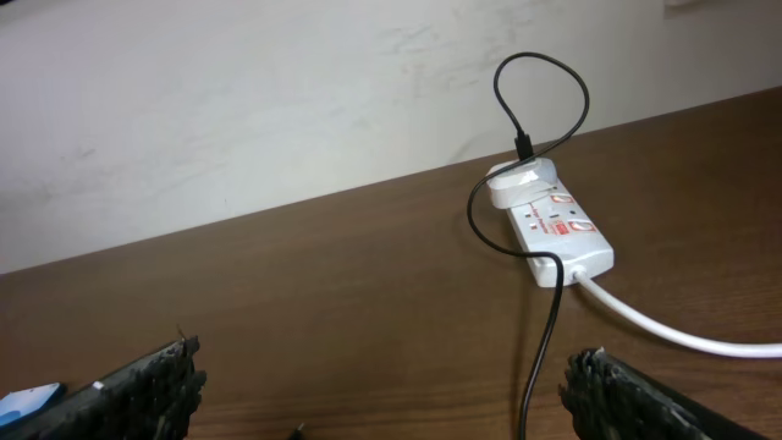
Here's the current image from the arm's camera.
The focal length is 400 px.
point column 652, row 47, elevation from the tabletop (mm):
97
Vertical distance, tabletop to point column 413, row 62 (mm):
161
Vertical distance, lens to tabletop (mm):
246
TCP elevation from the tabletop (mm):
173
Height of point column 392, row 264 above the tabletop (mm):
0
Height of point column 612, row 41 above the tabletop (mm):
118
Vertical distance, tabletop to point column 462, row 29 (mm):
185
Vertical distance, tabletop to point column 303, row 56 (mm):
210
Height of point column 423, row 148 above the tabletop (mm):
37
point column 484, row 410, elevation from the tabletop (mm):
0
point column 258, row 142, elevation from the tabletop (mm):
114
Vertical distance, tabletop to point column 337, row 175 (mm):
28
